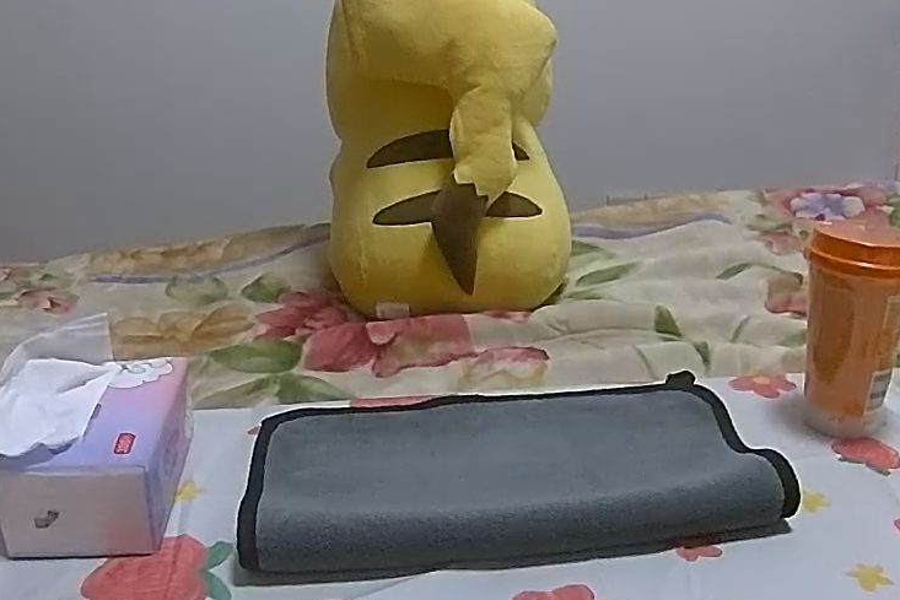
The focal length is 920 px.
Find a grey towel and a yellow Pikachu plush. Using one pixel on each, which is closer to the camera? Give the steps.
Grey towel: at (462, 480), depth ≈ 51.8 cm
Yellow Pikachu plush: at (448, 214), depth ≈ 79.3 cm
Compare the depths: 51.8 < 79.3
Closer to the camera: grey towel
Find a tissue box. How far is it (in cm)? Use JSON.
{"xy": [93, 497], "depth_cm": 46.6}
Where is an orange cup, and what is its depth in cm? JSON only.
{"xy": [865, 270], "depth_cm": 51.6}
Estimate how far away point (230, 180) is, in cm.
180.0
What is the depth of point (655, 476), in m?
0.508
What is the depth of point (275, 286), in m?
0.965
